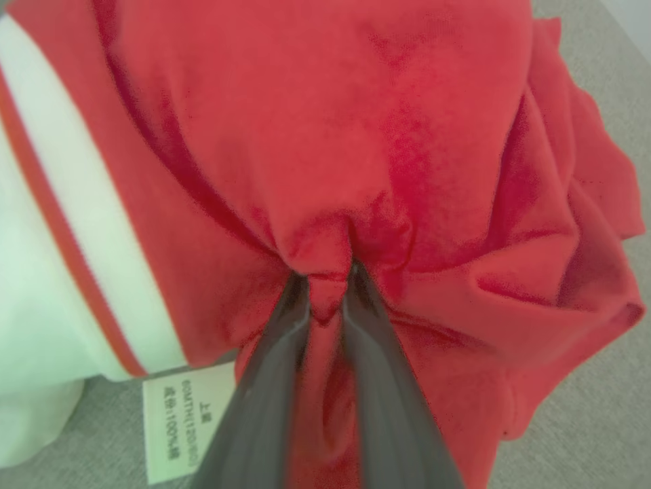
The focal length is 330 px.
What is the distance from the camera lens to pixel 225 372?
0.108m

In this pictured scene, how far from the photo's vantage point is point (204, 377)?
10.8cm

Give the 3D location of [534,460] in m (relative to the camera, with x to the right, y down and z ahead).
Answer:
(0.088, 0.091, 0.130)

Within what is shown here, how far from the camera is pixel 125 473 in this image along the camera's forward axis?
3.87 inches

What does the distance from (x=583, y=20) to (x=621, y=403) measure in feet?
0.750

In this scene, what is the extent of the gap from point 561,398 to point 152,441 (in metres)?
0.164

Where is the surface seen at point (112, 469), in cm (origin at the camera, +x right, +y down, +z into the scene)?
(-6.8, 7.2, 9.8)

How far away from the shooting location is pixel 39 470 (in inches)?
3.67

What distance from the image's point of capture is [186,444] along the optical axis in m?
0.103

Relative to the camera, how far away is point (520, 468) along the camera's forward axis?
0.421ft

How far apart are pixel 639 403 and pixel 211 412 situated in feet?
0.654

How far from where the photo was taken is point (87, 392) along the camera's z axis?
0.100 metres

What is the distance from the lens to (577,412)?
0.140m

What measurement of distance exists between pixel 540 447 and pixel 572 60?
21.4 centimetres

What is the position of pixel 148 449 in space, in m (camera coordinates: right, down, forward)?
(-0.057, 0.066, 0.100)

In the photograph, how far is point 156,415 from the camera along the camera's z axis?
10.3 centimetres
